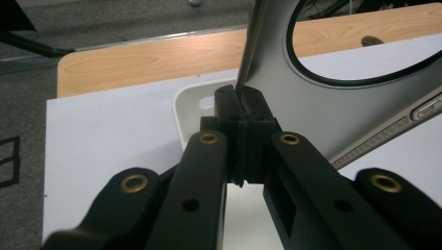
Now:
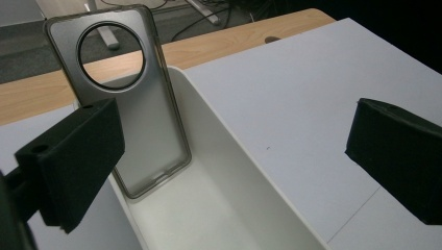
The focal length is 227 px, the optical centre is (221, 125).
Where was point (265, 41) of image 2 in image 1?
[362, 41]
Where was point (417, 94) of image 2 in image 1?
out of view
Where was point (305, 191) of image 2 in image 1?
hidden
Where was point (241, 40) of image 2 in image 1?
[334, 35]
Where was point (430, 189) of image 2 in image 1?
on the gripper
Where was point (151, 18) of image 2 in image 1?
[257, 32]
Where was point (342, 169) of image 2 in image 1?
hidden
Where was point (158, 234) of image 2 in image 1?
hidden
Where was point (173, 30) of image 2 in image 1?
out of view
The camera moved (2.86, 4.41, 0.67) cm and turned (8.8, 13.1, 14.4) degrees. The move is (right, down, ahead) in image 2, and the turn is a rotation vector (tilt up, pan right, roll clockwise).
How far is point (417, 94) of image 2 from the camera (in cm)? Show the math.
Same point in image 1: out of view, so can't triangulate
Depth by eye ≈ 42.5 cm
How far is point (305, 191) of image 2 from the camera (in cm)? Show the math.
Same point in image 1: hidden, so can't triangulate
Depth by eye ≈ 26.7 cm
